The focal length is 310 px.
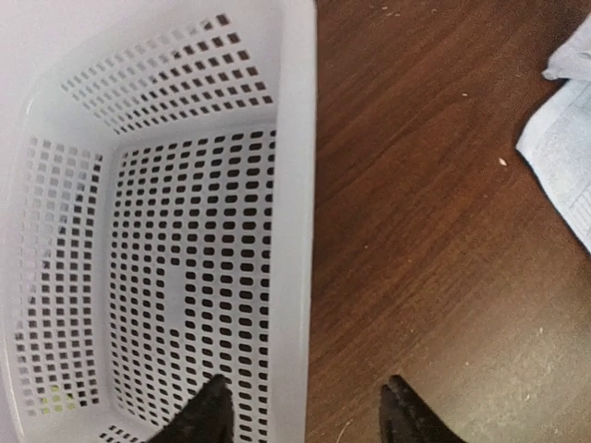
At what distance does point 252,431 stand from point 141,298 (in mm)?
141

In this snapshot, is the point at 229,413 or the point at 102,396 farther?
the point at 102,396

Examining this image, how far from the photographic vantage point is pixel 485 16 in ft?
0.59

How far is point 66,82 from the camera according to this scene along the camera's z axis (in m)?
0.17

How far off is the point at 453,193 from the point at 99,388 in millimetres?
352

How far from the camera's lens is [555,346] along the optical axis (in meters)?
0.15

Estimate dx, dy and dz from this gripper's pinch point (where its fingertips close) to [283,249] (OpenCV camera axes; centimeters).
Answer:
(-0.7, -4.7, 0.6)

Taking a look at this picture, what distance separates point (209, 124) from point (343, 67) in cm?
11.1

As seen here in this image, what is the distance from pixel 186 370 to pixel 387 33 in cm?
30.8

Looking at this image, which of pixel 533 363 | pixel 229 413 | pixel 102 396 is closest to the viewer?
pixel 229 413

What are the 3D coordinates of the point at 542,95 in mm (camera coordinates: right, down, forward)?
(174, -99, 164)

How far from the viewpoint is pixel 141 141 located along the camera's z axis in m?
0.25

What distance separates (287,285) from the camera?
0.10 meters

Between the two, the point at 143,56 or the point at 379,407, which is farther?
the point at 379,407

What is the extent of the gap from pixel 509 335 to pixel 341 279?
119 millimetres

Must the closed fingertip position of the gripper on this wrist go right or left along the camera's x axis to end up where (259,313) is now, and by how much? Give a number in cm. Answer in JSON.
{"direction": "left", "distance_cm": 3.1}

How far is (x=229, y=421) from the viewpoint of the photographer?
0.09 metres

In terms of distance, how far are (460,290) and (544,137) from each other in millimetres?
122

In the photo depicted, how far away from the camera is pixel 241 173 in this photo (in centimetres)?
21.7

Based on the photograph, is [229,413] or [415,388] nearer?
[229,413]

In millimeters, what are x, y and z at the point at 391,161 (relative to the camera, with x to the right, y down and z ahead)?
(58, -45, 194)

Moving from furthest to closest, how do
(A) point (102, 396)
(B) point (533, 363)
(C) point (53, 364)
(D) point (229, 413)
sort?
(A) point (102, 396) > (C) point (53, 364) > (B) point (533, 363) > (D) point (229, 413)

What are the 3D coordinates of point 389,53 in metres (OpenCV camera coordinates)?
(0.064, -0.133, 0.200)

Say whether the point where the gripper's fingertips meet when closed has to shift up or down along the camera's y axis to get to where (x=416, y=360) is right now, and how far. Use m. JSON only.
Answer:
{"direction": "down", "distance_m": 0.030}

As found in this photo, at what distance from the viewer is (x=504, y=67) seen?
0.17 m

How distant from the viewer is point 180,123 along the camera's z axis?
227mm

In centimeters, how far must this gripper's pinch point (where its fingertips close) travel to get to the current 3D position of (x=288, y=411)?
1.0
